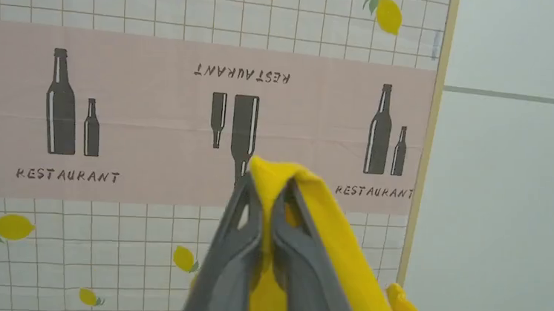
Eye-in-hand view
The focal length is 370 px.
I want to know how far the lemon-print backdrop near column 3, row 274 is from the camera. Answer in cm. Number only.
63.1
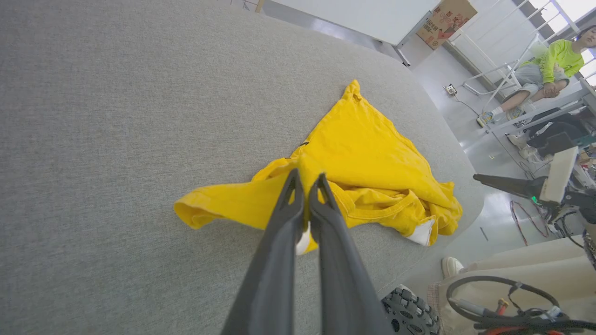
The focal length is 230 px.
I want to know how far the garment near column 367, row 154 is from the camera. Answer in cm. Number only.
31.7
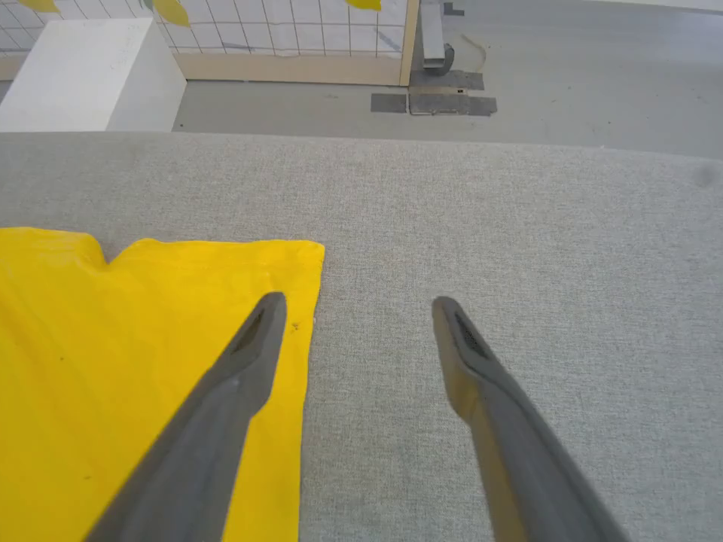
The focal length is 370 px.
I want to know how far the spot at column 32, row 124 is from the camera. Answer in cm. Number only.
56.4
